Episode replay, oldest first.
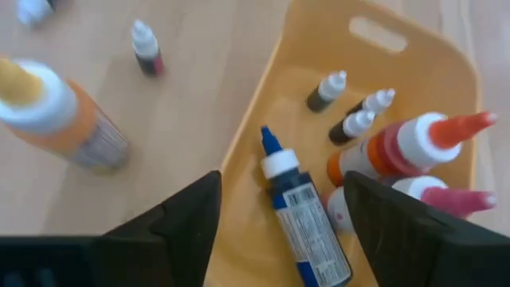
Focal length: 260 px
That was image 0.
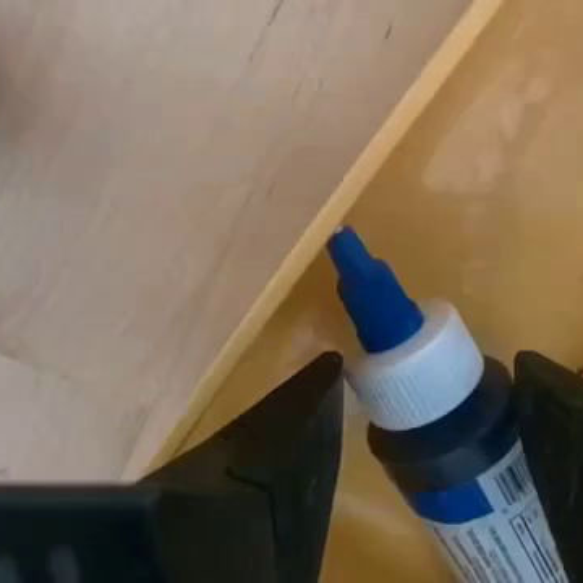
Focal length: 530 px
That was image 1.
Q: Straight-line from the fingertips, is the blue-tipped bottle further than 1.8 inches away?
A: no
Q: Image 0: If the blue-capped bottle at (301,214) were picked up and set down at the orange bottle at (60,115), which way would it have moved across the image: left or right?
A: left
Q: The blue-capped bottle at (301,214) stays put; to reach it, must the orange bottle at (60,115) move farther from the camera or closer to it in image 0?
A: farther
